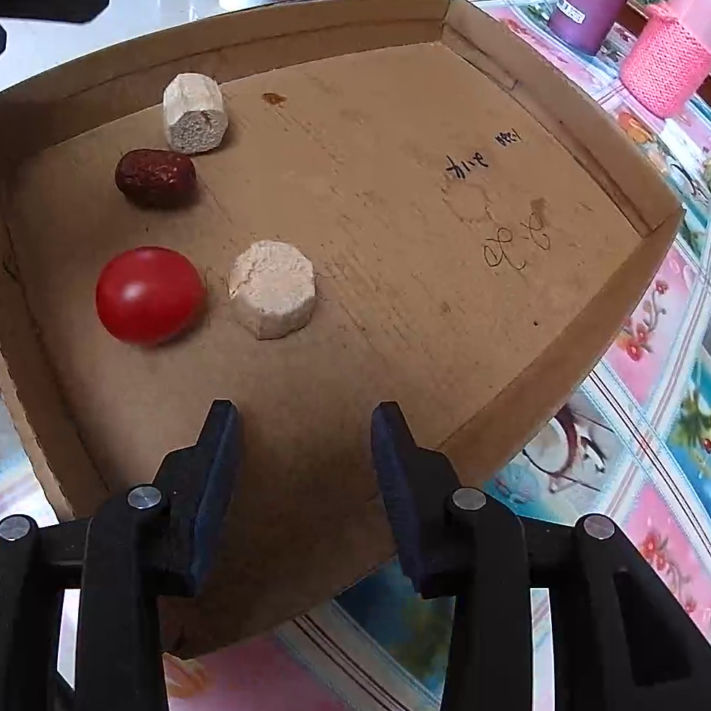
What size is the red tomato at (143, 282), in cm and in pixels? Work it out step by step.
Real span ≈ 2.9 cm
Edge pixels: (130, 249), (167, 341)
Span in pixels = √((167 - 130)² + (341 - 249)²) = 99 px
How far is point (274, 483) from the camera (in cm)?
12.3
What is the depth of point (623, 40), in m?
0.386
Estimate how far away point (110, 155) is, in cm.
17.2
